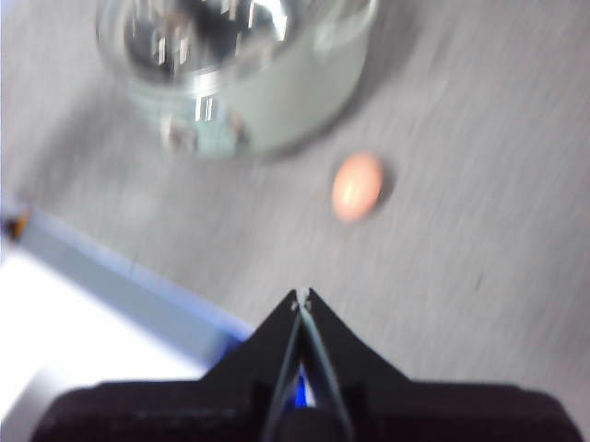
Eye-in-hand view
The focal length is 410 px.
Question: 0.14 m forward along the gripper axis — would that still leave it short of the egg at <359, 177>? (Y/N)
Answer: Y

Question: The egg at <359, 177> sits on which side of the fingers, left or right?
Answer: Right

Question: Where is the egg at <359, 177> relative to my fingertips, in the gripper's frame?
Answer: Right 0.053 m / down 0.027 m / forward 0.246 m

